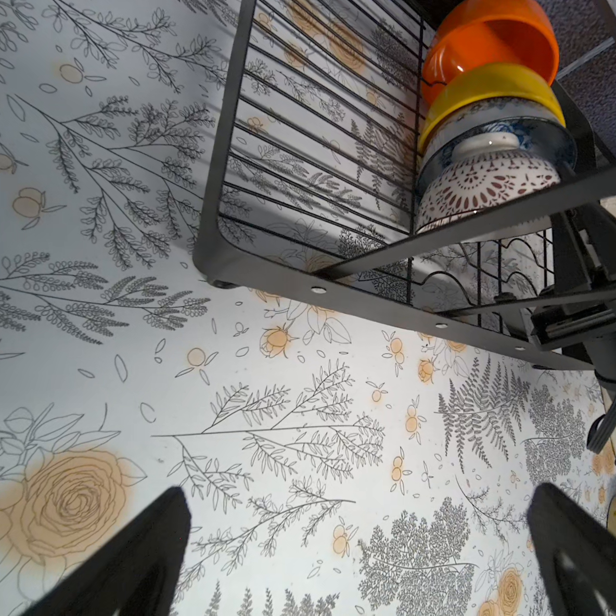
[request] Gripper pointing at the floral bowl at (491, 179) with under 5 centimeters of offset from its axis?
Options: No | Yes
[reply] No
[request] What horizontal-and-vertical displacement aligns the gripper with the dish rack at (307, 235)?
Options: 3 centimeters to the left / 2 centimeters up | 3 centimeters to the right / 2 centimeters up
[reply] 3 centimeters to the left / 2 centimeters up
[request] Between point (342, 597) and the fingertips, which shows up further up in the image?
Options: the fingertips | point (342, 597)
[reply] the fingertips
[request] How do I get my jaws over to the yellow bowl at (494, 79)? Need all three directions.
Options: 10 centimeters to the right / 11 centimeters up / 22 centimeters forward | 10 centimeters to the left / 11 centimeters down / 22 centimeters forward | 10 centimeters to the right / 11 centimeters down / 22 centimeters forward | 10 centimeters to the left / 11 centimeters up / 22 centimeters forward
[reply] 10 centimeters to the right / 11 centimeters up / 22 centimeters forward
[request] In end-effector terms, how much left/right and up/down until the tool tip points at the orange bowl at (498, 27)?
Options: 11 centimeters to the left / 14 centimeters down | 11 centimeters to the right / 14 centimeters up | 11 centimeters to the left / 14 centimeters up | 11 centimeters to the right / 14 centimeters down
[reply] 11 centimeters to the right / 14 centimeters up
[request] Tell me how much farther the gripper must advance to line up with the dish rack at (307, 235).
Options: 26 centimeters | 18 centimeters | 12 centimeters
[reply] 18 centimeters
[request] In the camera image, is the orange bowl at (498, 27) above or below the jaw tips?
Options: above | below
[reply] above
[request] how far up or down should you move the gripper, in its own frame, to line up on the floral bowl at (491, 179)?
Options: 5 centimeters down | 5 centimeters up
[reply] 5 centimeters up
